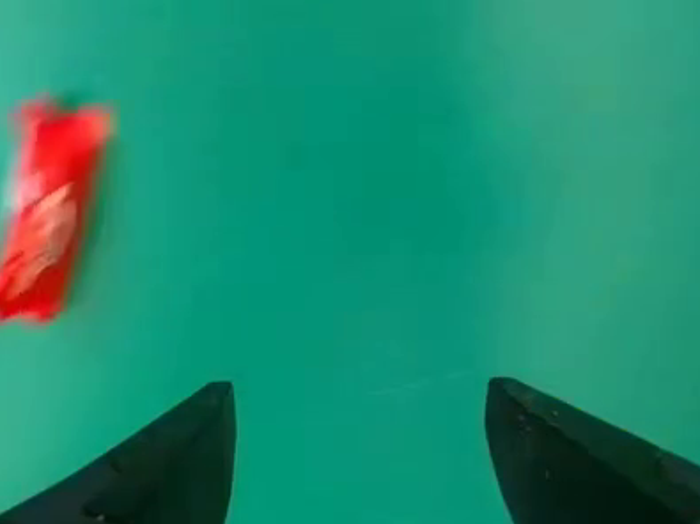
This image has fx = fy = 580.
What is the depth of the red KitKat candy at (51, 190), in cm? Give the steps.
True span: about 8.4 cm
Edges: (28, 317), (67, 110)
Span in pixels = sqrt((67 - 28)^2 + (317 - 110)^2) = 211 px
Depth = focal length * true span / span in pixels = 580 * 8.4 / 211 = 23.1 cm
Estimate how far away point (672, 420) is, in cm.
21.4
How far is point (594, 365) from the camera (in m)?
0.213
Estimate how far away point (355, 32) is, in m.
0.191
